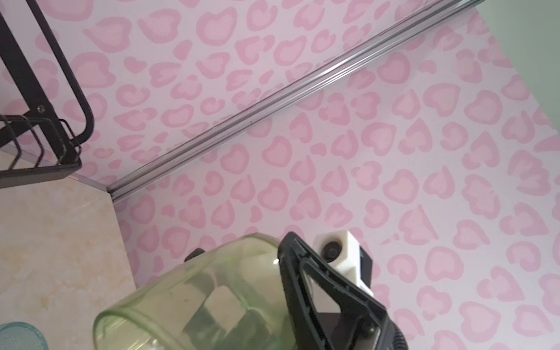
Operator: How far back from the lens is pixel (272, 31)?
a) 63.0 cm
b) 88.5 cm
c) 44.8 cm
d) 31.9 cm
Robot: a
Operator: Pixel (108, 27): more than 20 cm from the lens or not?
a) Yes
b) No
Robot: a
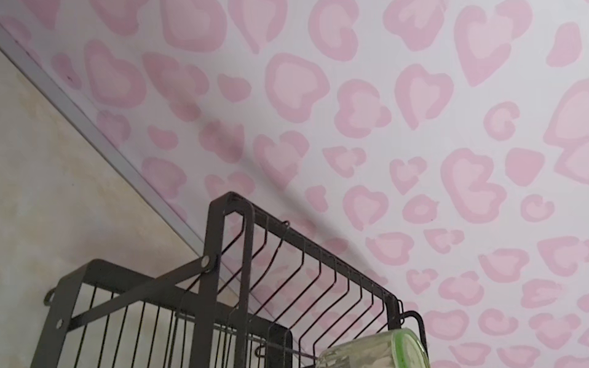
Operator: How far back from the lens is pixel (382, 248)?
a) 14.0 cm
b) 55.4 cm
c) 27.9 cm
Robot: b
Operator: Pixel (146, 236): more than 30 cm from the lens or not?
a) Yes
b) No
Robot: a
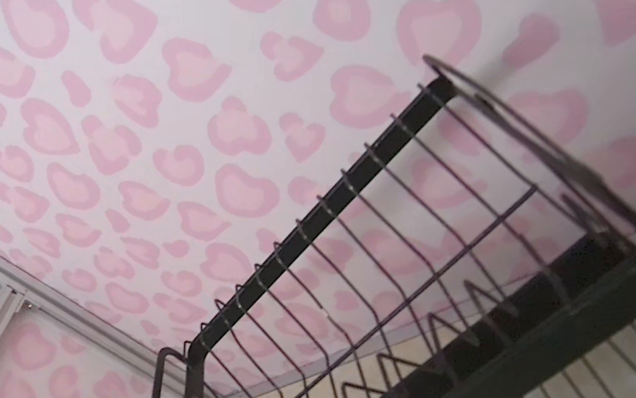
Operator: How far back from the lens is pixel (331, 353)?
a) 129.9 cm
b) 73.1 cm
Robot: b
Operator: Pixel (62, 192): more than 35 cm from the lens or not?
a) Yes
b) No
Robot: a
